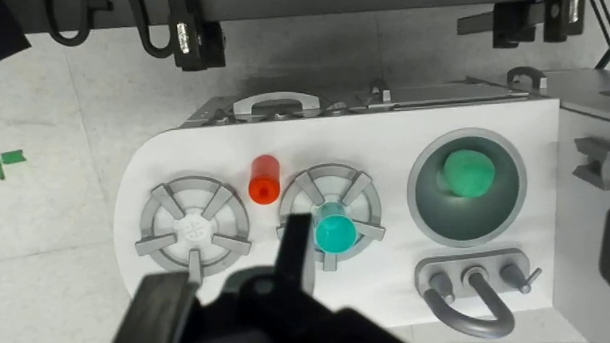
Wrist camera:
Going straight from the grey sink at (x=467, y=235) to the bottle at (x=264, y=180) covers 267 millimetres.
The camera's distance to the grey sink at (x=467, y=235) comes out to 659 millimetres.
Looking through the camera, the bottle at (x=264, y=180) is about 606 millimetres away.
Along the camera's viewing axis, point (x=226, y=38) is 1081 millimetres out.
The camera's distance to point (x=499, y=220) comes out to 654 millimetres.
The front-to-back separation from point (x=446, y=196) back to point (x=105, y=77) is 432 millimetres.
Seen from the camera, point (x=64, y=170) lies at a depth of 1145 millimetres.
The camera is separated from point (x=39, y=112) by 1115 millimetres.
